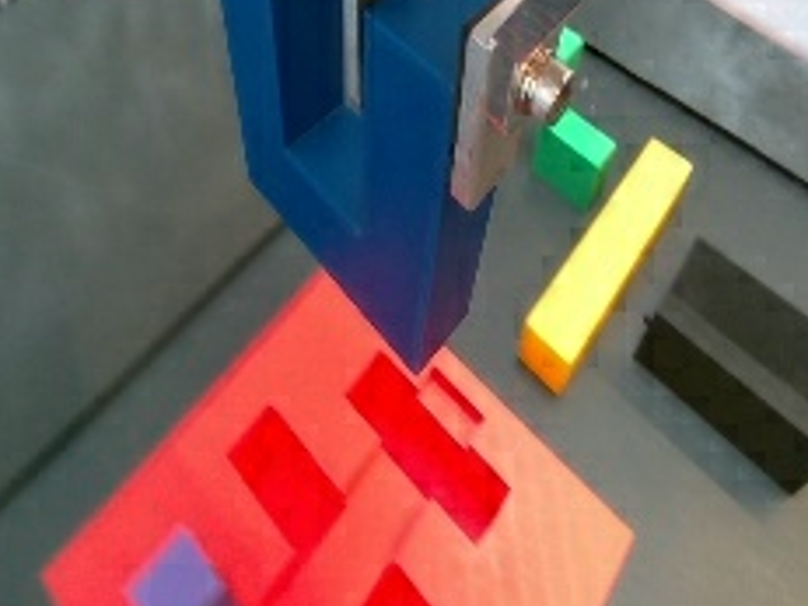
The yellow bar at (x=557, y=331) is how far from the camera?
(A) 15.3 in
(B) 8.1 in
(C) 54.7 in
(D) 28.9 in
A
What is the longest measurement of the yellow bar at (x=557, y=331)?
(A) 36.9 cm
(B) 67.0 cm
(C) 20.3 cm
C
